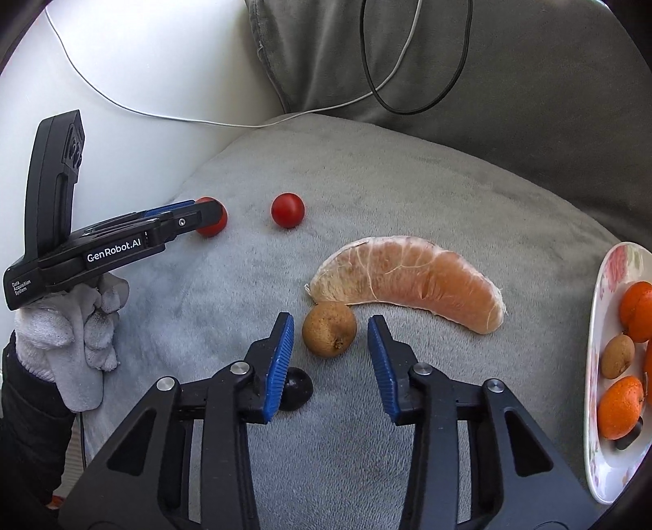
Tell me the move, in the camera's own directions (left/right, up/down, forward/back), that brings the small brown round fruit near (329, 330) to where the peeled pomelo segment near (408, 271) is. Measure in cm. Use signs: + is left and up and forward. [-4.2, +2.7, +1.3]
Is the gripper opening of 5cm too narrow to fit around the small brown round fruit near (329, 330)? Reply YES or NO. NO
